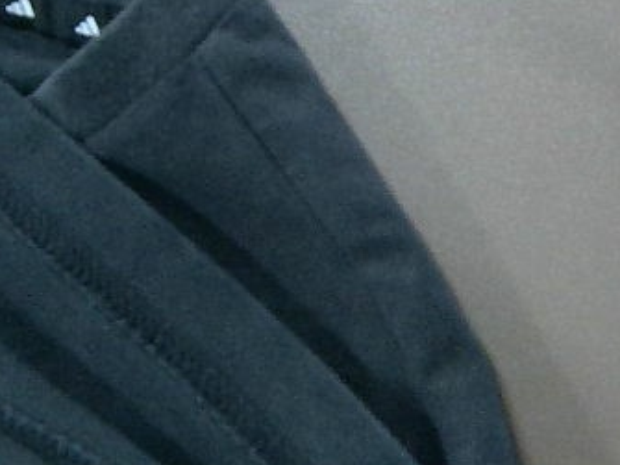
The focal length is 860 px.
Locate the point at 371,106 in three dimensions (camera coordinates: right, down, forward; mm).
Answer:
(13, -26, 176)

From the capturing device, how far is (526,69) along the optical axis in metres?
0.167

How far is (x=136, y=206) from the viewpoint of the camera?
17.6 cm

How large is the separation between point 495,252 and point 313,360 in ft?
0.134

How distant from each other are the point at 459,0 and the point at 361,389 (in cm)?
8.1

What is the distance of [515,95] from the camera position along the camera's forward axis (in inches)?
6.59

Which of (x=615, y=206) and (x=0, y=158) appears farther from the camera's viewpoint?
(x=0, y=158)

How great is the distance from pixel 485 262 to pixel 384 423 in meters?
0.036

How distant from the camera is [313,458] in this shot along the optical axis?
0.165 m

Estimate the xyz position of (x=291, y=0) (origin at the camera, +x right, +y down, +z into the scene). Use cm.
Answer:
(-0.4, -5.0, 18.3)

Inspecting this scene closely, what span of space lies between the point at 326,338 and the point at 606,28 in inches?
3.26

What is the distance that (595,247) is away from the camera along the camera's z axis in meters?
0.161

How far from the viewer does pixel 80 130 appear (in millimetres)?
178

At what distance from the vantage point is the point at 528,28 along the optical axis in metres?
0.168

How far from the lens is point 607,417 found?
0.517ft

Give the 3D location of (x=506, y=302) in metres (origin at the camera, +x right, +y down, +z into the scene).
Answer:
(0.038, 0.014, 0.165)

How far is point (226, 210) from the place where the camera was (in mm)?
174

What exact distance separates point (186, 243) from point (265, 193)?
0.019m

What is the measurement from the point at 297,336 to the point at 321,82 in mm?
51
